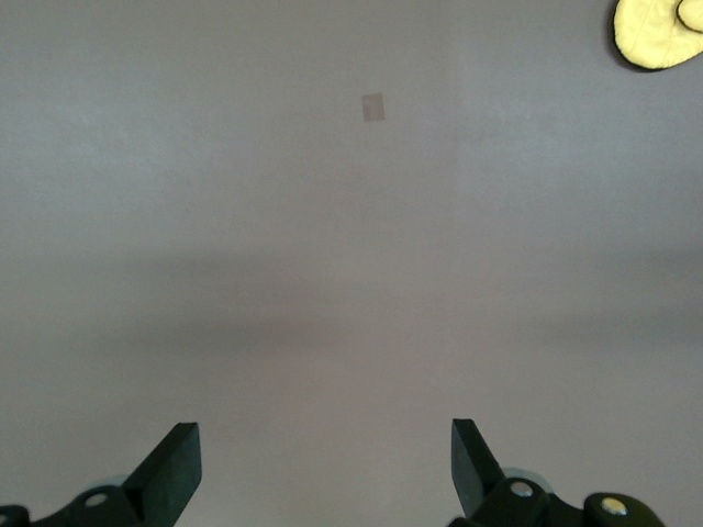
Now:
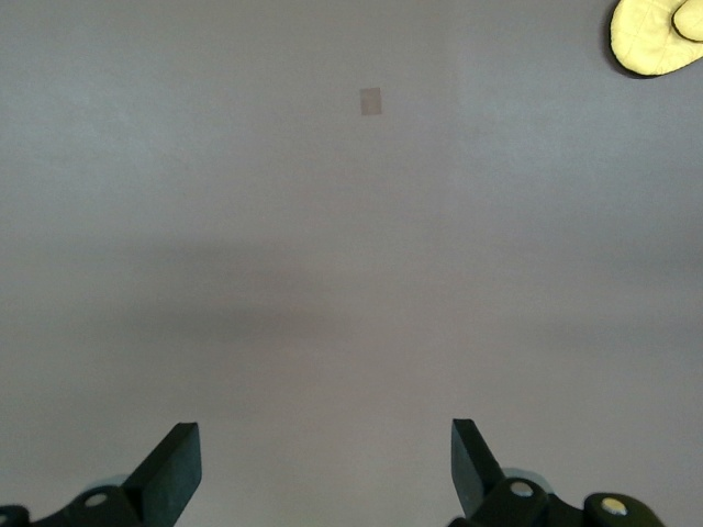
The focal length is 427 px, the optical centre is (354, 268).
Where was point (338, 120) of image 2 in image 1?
[341, 128]
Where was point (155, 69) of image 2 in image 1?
[153, 85]
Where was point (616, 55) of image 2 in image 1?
[621, 50]
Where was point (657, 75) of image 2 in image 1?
[664, 68]
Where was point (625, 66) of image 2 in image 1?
[631, 60]
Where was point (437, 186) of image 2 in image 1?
[444, 190]
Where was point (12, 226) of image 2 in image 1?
[13, 250]
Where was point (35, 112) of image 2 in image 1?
[33, 133]
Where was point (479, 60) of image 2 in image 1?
[481, 61]
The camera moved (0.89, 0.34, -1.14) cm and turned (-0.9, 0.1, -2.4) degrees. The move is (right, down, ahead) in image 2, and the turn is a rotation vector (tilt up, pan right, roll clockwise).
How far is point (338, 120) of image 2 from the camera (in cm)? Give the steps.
In image 1: (341, 128)
Lens distortion: small
Without the rotation = (341, 128) rotated by (0.9, -0.1, 2.4) degrees = (346, 120)
Disparity in x = 346 − 338 = 8 px, too small to triangulate
Estimated depth ≈ 49.9 cm
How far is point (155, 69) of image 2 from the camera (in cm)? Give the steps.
In image 1: (153, 85)
Lens distortion: small
Without the rotation = (153, 85) rotated by (0.9, -0.1, 2.4) degrees = (159, 68)
Disparity in x = 159 − 155 = 4 px, too small to triangulate
Estimated depth ≈ 49.7 cm
